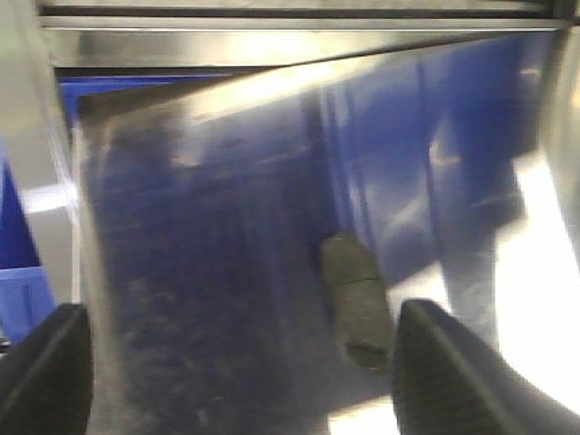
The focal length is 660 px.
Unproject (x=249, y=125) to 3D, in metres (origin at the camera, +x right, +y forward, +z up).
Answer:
(-0.037, 0.599, 0.083)

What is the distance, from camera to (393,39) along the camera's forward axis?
0.714 meters

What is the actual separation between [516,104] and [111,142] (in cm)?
37.3

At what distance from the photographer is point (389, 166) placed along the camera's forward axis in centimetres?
55.2

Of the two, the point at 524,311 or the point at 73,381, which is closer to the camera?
the point at 73,381

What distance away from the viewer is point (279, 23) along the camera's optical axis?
2.222 ft

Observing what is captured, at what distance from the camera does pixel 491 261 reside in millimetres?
467

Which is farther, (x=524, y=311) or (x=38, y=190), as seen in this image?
(x=38, y=190)

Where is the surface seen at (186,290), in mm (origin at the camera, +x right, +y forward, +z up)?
(-69, 443, -49)

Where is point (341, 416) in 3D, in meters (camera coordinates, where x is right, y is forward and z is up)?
(0.028, 0.375, -0.109)

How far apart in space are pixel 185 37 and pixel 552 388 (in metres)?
0.448

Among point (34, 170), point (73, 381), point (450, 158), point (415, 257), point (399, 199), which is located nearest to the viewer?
point (73, 381)

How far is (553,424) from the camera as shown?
3.30 inches

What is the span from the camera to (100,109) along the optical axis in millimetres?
619

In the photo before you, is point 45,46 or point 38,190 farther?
point 38,190

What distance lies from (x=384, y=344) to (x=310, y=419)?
0.063 m

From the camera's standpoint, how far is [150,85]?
2.151ft

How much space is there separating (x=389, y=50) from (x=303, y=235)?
316 mm

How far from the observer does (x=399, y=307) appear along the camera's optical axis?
0.435 metres

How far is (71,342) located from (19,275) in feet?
2.720

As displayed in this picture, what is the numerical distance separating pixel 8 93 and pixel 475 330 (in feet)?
1.508

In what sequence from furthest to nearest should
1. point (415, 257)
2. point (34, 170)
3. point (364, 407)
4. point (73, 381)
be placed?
1. point (34, 170)
2. point (415, 257)
3. point (364, 407)
4. point (73, 381)

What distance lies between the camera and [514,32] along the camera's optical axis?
0.749m
